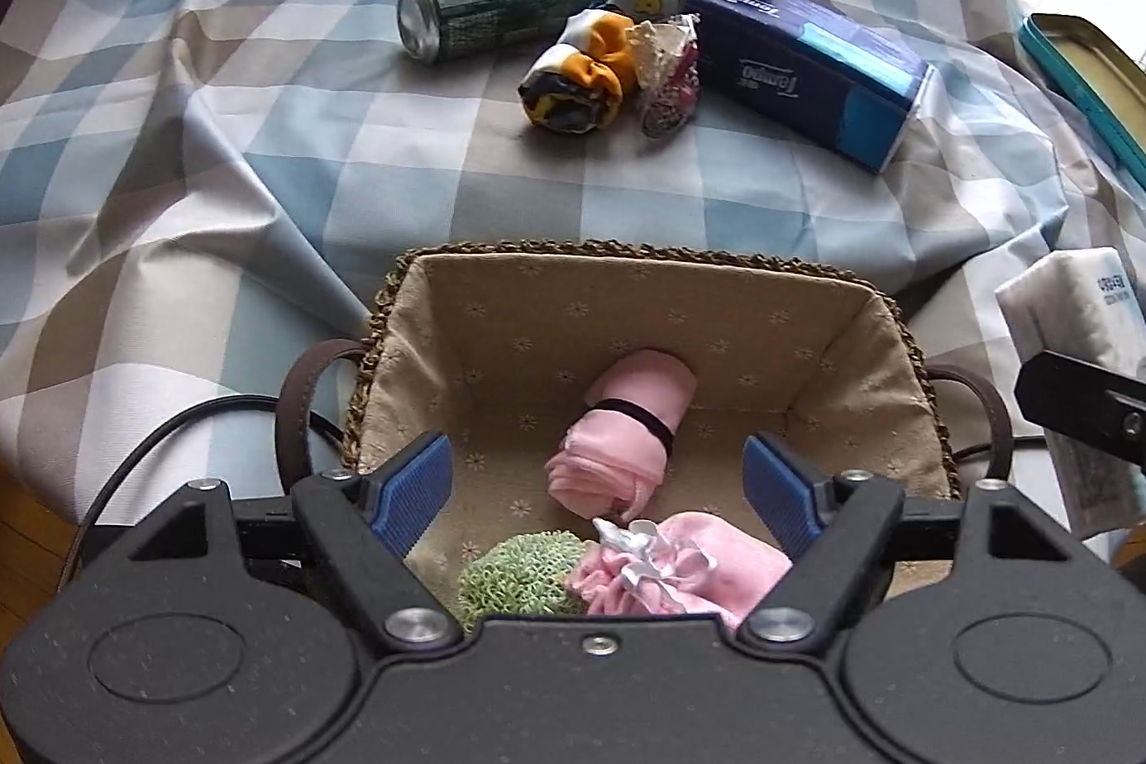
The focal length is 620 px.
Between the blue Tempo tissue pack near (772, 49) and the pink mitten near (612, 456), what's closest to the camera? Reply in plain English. The pink mitten is closer to the camera.
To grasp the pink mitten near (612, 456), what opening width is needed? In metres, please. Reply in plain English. Just about 0.040m.
